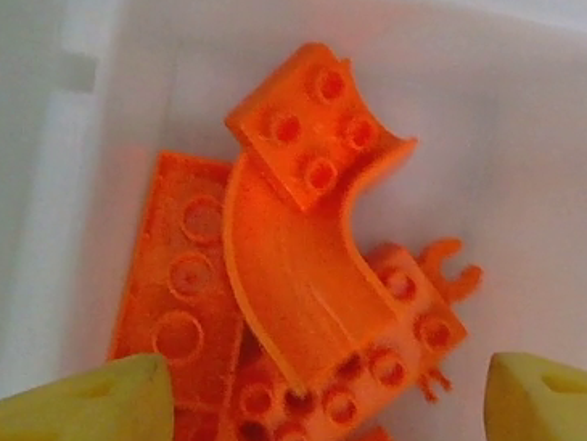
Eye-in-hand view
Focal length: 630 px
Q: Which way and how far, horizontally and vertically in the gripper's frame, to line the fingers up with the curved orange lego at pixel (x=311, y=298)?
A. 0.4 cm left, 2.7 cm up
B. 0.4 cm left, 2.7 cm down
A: B
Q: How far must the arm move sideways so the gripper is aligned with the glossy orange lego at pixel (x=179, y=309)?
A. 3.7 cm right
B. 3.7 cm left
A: B
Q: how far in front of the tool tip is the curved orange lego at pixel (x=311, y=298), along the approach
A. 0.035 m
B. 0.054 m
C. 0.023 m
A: B
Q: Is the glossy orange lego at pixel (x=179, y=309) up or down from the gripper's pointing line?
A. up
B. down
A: B
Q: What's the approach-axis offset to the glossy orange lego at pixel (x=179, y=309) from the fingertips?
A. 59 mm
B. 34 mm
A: A
